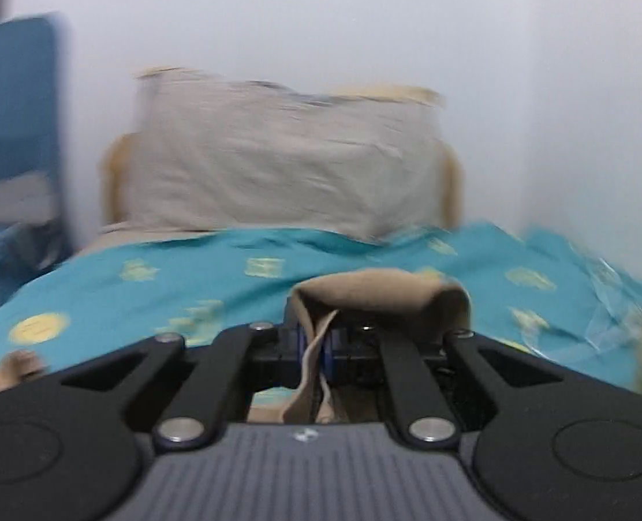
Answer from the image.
Of the two, the spot at pixel (526, 189) and the spot at pixel (502, 21), which is closest to the camera?
the spot at pixel (502, 21)
For the spot at pixel (38, 202) and the spot at pixel (401, 388), whose distance to the camera is larger?
the spot at pixel (38, 202)
When you look at this photo, can you tell me which of the two, the spot at pixel (241, 28) or the spot at pixel (452, 244), is positioned farther away from the camera that took it?
the spot at pixel (241, 28)
How far off is the spot at pixel (401, 388) from the spot at pixel (38, 202)?
approximately 1029 millimetres
Is the spot at pixel (264, 194) more distant from the camera than 1300 millimetres?
no
